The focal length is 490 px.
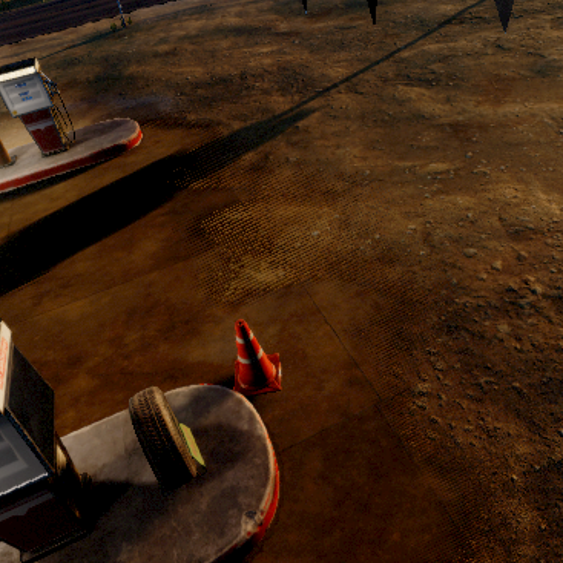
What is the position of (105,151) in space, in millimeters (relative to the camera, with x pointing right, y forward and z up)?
(-3122, 8639, 2338)

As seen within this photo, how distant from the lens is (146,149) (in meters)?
8.77

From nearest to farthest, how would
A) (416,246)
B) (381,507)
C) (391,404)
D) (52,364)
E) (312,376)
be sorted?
(381,507)
(391,404)
(312,376)
(52,364)
(416,246)

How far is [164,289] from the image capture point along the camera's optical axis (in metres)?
5.71

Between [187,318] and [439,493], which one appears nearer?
[439,493]

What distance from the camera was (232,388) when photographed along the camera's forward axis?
4.46 m

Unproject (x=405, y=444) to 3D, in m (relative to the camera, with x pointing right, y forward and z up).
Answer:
(0.94, 3.79, -1.21)

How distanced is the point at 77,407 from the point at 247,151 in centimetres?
491

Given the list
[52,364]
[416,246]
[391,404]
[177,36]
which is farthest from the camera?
[177,36]

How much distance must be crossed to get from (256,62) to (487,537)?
1069cm

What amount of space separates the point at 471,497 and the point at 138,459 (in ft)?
7.94

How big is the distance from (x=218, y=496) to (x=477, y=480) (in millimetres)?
1802

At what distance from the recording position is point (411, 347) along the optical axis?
14.7 feet

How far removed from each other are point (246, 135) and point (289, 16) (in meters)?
7.20

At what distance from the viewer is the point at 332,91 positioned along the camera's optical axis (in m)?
9.20

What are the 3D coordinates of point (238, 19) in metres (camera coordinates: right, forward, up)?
(-1.27, 13.94, 7.78)

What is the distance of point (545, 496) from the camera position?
334cm

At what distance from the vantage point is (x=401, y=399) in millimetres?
4064

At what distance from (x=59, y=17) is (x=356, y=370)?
20427 millimetres

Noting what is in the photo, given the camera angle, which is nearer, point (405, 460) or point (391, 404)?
point (405, 460)

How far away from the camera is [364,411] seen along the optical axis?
405 cm

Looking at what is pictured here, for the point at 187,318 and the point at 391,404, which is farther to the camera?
the point at 187,318

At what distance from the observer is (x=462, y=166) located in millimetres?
6486
